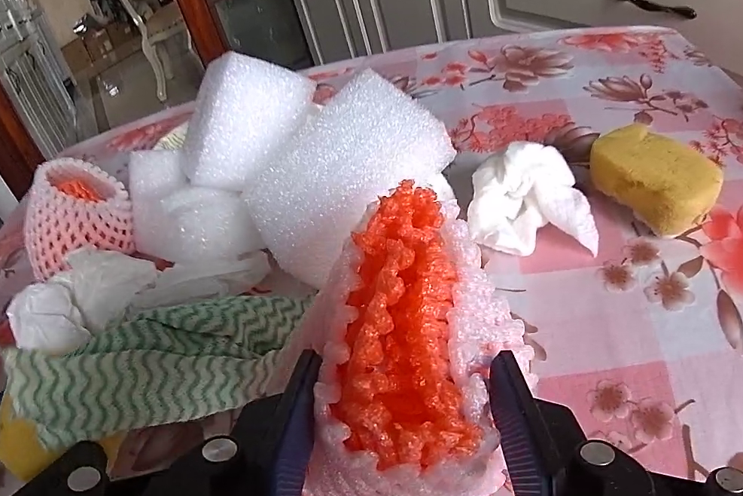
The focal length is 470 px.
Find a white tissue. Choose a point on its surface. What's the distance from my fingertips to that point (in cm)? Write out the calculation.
Where the fingertips would meet: pixel (405, 378), depth ≈ 12.9 cm
White tissue: pixel (523, 197), depth ≈ 21.7 cm
Forward = object depth - fingertip depth = 21.7 - 12.9 = 8.8 cm
Right of the fingertips ≈ 5.7 cm
Down from the fingertips ≈ -6.1 cm
Total distance = √(forward² + right² + down²) = √(8.8² + 5.7² + (-6.1)²) = 12.1 cm
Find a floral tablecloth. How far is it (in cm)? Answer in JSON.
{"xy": [738, 431], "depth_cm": 13.8}
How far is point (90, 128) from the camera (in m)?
2.575
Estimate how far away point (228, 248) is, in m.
0.226
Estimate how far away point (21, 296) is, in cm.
17.5
